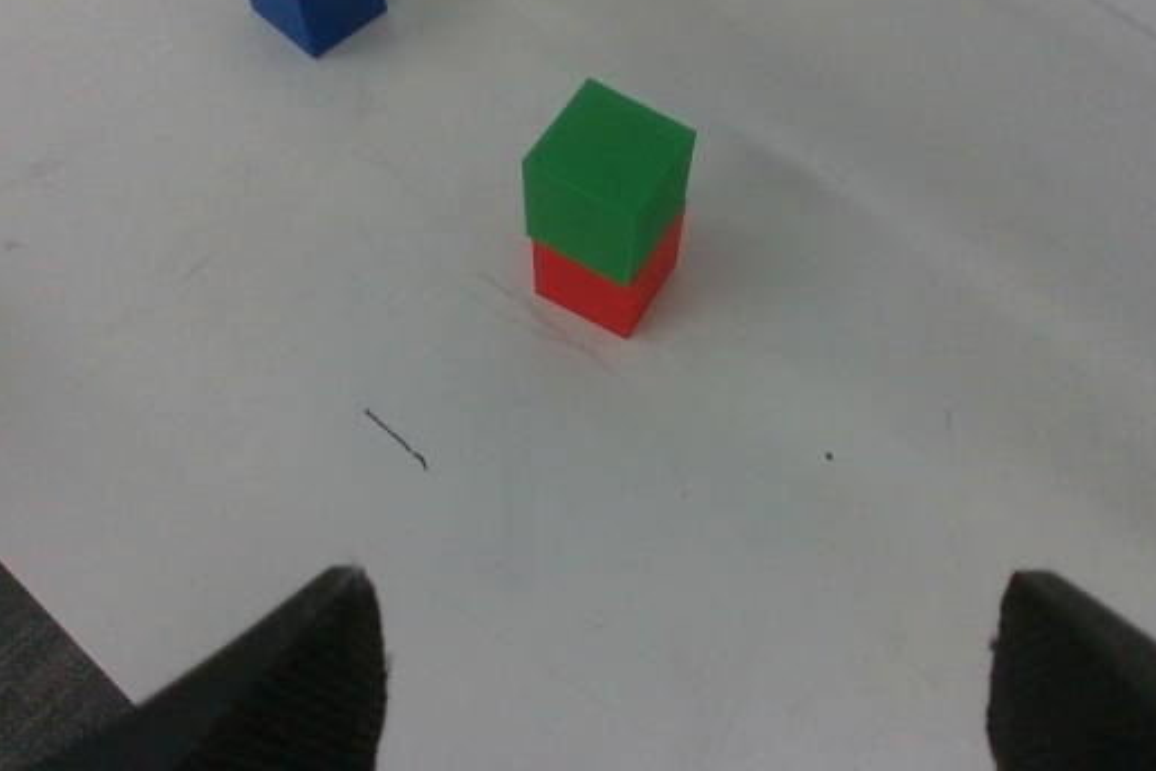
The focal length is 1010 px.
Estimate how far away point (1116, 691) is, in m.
0.091
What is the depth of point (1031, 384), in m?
0.474
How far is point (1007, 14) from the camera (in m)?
0.590
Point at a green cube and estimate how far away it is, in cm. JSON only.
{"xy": [610, 155], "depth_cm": 39.2}
